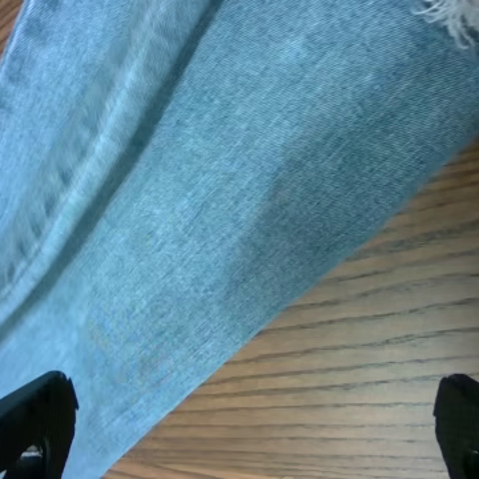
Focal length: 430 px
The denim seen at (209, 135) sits 16.7 cm from the camera.
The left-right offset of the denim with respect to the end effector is 1.8 cm to the left.
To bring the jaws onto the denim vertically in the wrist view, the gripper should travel 3.8 cm up.
